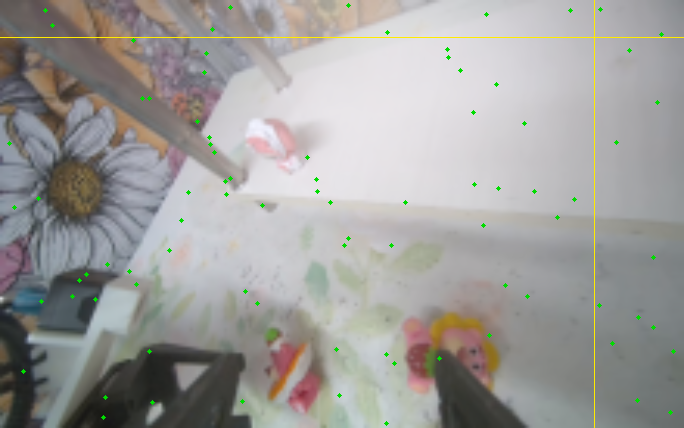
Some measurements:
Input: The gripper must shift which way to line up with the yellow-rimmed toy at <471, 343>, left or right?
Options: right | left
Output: right
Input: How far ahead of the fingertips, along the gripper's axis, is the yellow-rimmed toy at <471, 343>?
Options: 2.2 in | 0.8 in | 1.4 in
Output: 2.2 in
